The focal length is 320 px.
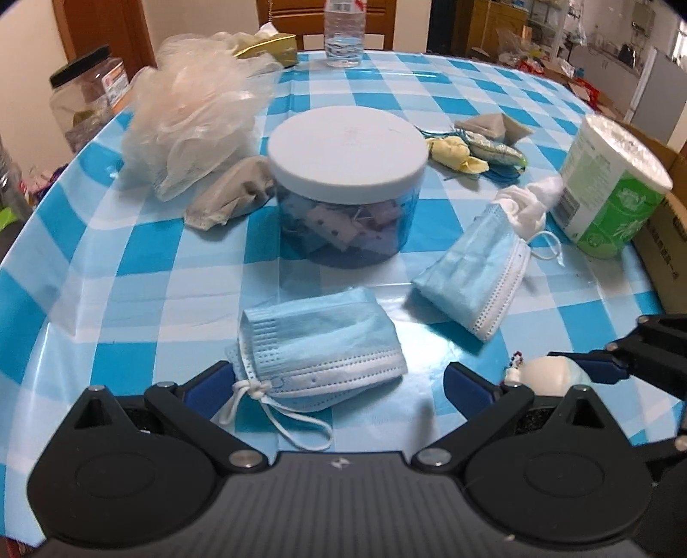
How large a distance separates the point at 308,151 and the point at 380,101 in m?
0.26

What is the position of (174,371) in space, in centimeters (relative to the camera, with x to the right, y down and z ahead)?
(-10.2, 5.1, 17.4)

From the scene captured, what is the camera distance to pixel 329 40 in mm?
408

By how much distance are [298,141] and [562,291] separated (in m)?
0.22

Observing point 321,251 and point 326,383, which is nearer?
point 326,383

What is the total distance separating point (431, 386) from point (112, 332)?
21.7cm

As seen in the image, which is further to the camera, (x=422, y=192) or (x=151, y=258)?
(x=422, y=192)

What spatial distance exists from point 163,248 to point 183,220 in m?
0.03

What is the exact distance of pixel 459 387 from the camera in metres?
0.12

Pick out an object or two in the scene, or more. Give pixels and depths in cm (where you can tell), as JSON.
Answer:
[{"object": "checked tablecloth", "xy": [129, 275], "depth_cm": 21.2}, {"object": "folded blue face mask", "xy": [320, 346], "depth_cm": 14.9}, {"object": "pale squishy toy", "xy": [550, 378], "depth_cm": 12.8}, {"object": "white-lidded jar", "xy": [348, 185], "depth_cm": 15.7}, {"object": "green-wrapped tissue roll", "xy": [610, 189]}]

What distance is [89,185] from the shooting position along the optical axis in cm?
24.3

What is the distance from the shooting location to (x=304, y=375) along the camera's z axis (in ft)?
0.47

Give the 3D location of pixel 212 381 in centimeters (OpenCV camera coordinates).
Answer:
(-5.2, 3.8, 11.9)

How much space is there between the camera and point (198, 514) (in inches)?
1.60

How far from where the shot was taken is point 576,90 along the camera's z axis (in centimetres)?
202.4

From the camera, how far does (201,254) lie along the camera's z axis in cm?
22.2

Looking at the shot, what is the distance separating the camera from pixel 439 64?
1.592 ft

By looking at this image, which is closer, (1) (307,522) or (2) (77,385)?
(1) (307,522)
